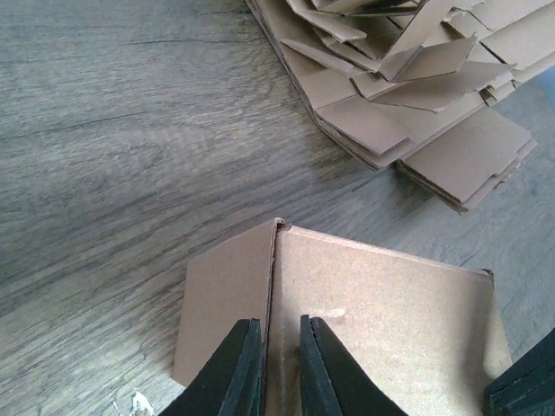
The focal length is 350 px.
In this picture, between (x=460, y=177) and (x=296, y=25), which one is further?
(x=460, y=177)

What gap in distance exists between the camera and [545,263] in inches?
14.86

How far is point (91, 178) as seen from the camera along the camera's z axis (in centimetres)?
18.1

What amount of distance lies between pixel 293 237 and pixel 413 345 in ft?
0.184

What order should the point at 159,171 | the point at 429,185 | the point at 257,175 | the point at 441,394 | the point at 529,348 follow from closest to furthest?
the point at 441,394
the point at 159,171
the point at 257,175
the point at 429,185
the point at 529,348

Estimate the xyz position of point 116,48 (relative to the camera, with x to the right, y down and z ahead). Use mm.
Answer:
(-95, -95, 207)

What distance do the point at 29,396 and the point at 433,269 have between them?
17.4cm

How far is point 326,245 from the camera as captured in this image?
0.113 m

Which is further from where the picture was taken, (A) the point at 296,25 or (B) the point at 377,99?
(B) the point at 377,99

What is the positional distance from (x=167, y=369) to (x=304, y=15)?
0.227 meters

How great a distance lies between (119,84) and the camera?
202mm

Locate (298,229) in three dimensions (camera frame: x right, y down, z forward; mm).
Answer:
(6, 7, 110)

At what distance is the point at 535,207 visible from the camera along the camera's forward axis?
39.9cm

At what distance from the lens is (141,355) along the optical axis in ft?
0.559

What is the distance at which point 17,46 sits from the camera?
0.595 ft

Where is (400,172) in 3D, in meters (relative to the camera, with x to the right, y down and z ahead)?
(0.105, -0.030, 0.300)

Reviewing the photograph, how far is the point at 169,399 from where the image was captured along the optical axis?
0.561 feet

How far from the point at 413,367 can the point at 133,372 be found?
0.128m

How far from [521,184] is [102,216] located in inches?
16.81

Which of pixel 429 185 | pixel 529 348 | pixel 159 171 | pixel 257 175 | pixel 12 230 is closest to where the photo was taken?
pixel 12 230

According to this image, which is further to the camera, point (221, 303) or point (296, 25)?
point (296, 25)

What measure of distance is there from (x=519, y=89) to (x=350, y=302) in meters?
0.494

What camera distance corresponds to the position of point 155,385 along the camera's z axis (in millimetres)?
170
